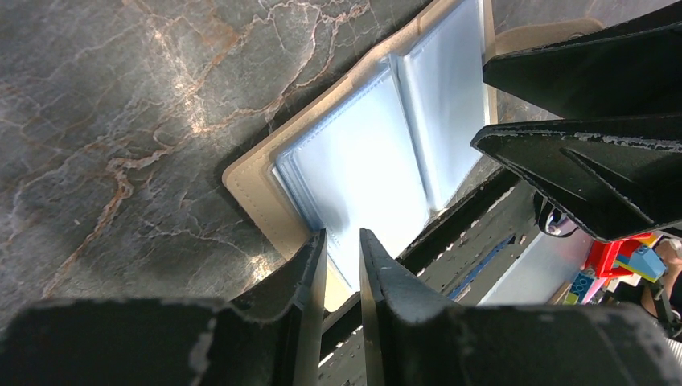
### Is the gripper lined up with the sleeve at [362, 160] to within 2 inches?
yes

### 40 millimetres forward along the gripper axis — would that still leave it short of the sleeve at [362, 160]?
no

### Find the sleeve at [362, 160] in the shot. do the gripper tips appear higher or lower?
lower

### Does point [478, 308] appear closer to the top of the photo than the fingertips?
no

